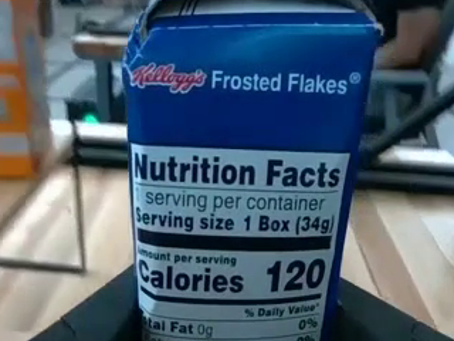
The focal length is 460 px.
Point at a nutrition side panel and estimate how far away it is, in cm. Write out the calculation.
Position in the image: (243, 299)
Endpoints: (139, 299), (325, 299)
Size in the image = 325 − 139 = 186 px
True size ≈ 3.2 cm
Distance = focal length × true size ÷ size in the image = 460 × 3.2 ÷ 186 = 7.9 cm
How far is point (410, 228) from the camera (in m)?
0.575
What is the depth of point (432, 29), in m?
1.567
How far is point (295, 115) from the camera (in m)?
0.069
